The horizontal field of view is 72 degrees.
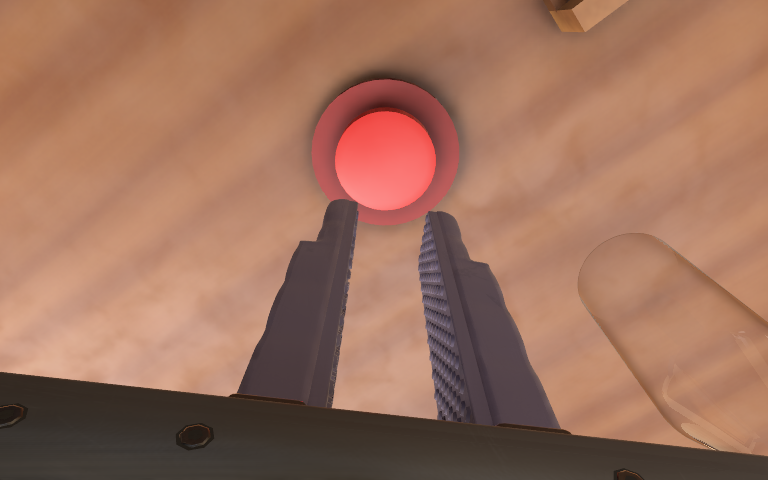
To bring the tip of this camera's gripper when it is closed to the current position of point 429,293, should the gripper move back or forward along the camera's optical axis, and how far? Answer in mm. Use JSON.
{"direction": "back", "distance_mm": 36}

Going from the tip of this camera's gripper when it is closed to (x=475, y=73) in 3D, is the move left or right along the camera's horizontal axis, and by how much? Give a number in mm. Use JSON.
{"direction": "right", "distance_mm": 46}

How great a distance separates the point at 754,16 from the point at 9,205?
0.419m

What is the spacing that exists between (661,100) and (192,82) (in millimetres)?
252

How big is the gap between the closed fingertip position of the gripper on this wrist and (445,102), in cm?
11.1

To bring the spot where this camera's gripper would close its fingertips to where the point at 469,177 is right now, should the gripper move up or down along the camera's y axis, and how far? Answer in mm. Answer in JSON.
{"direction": "up", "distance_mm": 33}

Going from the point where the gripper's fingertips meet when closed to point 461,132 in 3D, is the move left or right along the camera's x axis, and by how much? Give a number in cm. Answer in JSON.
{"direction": "right", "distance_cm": 4.1}

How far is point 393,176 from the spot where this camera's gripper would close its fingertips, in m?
0.073

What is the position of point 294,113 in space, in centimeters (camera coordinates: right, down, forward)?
(-4.9, -6.9, 28.9)

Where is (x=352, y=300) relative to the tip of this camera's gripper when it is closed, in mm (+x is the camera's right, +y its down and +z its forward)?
(-22, 40, 124)

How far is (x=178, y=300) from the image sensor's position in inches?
13.09

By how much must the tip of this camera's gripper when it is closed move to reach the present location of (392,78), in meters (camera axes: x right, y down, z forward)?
(0.003, -0.083, 0.072)

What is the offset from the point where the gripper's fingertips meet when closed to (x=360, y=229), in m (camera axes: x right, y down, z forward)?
(-0.016, -0.004, 0.106)

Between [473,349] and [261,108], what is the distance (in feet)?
0.701

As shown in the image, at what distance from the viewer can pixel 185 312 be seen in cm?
33.6

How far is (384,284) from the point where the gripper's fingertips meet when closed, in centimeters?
12.3

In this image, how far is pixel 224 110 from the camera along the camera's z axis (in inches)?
11.36

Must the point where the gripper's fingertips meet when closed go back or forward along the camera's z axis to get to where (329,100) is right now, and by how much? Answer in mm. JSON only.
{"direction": "forward", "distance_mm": 78}

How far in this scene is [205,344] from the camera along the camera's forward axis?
1.130 ft

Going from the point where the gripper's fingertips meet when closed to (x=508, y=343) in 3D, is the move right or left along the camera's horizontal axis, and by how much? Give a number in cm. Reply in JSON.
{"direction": "right", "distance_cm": 2.6}
